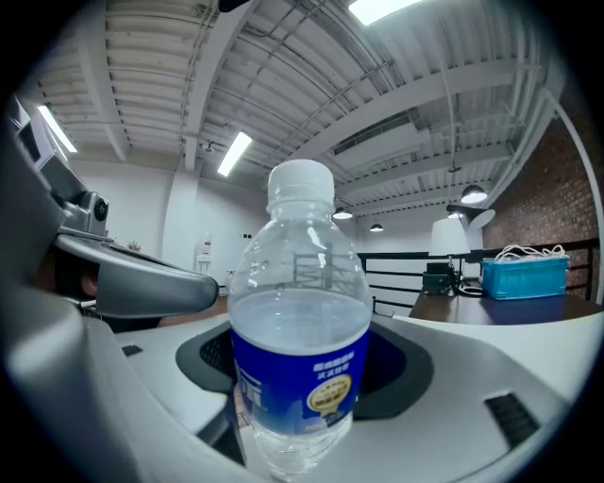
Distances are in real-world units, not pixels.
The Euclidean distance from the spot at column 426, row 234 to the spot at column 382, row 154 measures 339 cm.
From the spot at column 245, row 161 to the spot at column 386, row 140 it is 269 cm.
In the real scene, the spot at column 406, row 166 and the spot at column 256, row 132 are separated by 304 cm, point to point.
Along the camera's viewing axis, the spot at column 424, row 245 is 372 cm out.
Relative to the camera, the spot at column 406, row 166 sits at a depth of 244 cm.
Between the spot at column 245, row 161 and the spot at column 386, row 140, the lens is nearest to the spot at column 386, row 140.
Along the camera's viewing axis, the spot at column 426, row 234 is 369 cm out.
